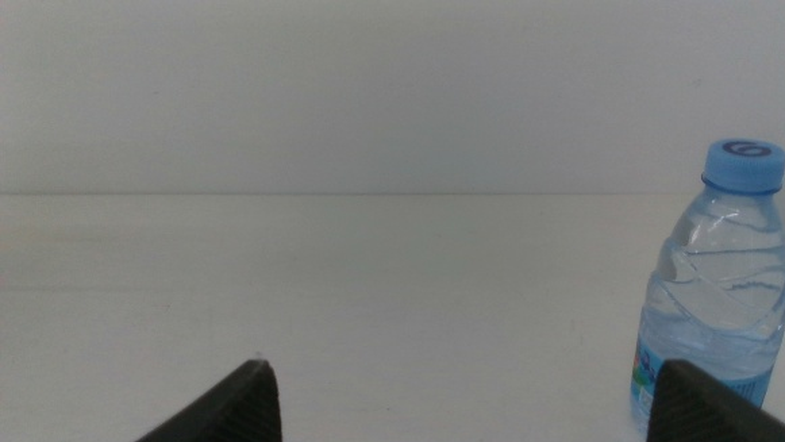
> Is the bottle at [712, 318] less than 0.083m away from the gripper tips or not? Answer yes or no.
No
